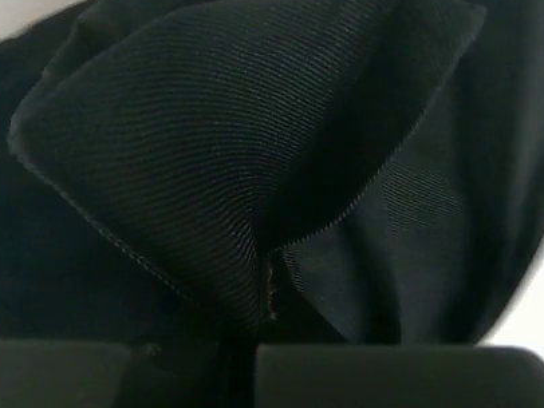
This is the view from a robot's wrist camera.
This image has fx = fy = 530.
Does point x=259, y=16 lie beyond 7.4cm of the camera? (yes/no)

Yes.

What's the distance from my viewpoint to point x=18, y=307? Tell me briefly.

It's roughly 15.6cm from the lens.

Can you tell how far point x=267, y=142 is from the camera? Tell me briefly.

11.3cm, roughly.

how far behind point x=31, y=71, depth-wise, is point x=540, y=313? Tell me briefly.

Around 33.6cm deeper.

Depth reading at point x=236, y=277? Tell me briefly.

9.8cm.

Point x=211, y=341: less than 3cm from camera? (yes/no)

No.

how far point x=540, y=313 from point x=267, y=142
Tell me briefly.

Somewhere around 45.6cm.

